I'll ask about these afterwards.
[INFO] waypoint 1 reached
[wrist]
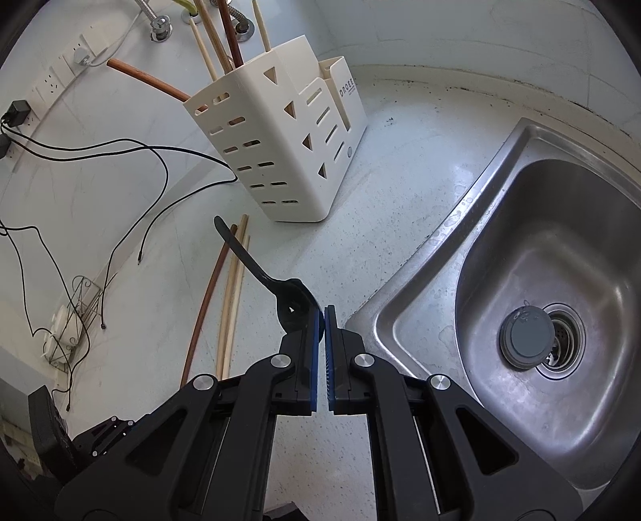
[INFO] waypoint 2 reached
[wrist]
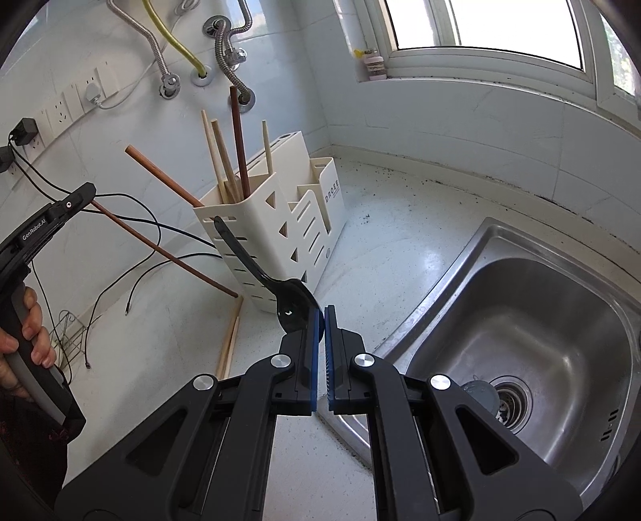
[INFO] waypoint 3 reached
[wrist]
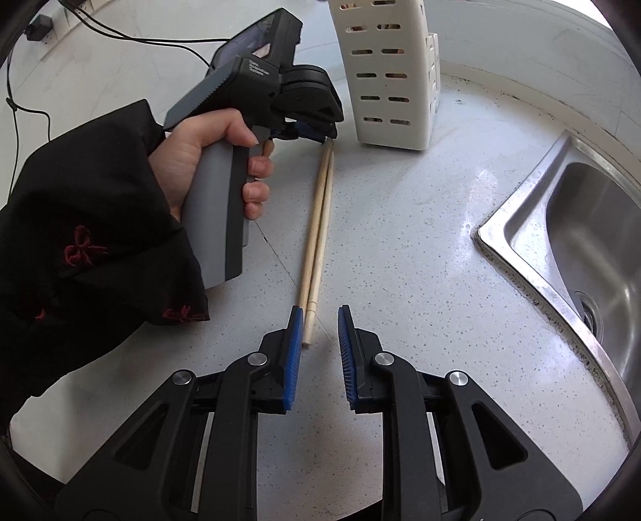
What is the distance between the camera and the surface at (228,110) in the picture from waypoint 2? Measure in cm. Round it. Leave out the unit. 47
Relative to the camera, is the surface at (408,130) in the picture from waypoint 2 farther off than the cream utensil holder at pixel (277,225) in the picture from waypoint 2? Yes
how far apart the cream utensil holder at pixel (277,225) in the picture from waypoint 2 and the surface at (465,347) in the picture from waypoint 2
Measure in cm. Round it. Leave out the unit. 36
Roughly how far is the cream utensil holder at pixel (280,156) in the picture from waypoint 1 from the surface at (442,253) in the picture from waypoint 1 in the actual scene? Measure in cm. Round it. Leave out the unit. 16
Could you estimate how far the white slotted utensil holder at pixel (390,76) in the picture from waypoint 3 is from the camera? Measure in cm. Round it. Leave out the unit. 17
